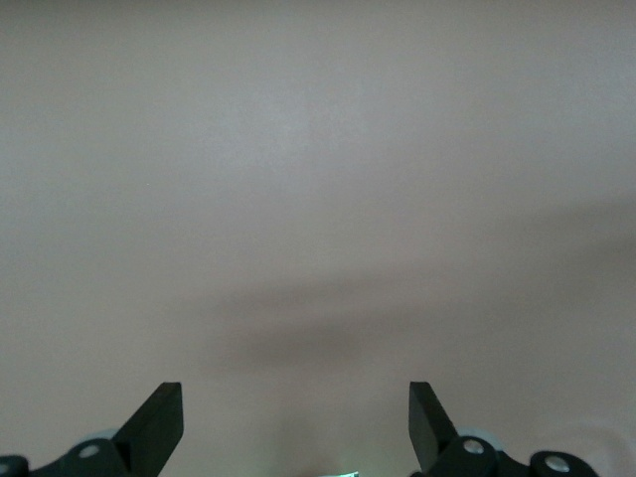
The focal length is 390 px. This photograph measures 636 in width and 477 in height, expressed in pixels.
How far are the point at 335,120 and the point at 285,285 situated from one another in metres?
0.282

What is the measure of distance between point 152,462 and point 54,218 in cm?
62.3

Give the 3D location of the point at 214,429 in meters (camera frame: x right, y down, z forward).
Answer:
(-0.190, 0.333, 0.682)

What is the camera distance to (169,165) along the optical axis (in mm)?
614

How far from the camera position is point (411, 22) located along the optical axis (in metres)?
0.598

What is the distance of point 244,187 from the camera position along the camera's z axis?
0.624m

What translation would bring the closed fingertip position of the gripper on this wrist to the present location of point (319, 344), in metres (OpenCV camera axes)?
(0.008, 0.114, 0.504)

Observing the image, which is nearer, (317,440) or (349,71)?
(349,71)

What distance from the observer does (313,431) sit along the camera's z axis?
0.691 m

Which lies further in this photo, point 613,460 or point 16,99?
point 613,460

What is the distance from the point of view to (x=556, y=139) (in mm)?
634

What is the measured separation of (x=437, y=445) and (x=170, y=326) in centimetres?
61.5

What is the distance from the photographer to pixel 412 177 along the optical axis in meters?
0.634

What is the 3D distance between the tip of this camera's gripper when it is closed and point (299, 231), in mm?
481

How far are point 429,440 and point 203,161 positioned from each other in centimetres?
57.4

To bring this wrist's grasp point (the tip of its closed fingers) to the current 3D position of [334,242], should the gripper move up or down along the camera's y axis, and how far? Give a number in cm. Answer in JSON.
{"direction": "up", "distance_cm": 6.2}

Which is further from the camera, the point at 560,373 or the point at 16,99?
the point at 560,373

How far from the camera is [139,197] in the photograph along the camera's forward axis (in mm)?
619

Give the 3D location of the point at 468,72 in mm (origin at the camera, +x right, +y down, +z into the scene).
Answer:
(236, -274, 613)

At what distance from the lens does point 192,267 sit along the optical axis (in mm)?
639

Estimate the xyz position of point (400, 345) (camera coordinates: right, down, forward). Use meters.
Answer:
(0.140, 0.180, 0.675)

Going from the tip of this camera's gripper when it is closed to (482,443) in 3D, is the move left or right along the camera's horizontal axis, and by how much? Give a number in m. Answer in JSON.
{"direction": "right", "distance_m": 0.054}

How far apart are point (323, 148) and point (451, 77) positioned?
0.235 m

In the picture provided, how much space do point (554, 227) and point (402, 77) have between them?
36.2 cm

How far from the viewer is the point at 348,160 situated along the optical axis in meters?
0.625
